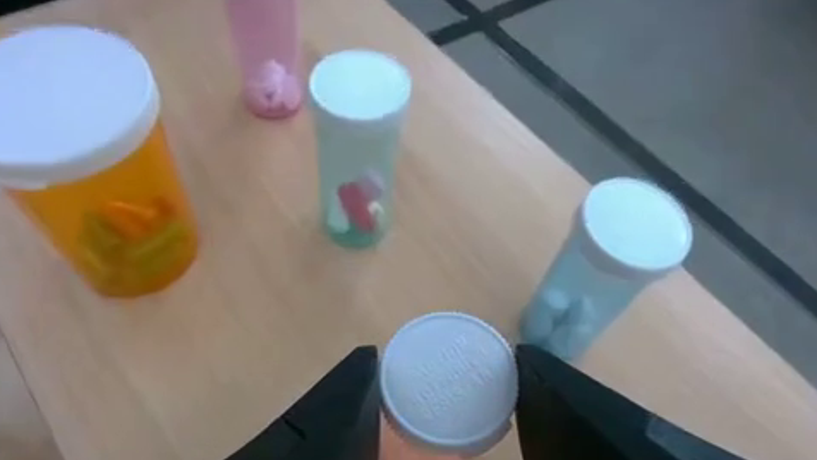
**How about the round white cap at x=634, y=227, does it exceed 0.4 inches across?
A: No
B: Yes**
B

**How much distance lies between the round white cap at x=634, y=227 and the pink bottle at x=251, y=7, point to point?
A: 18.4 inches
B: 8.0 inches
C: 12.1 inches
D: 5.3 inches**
D

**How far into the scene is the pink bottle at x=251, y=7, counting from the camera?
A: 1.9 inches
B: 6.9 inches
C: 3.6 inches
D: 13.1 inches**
B

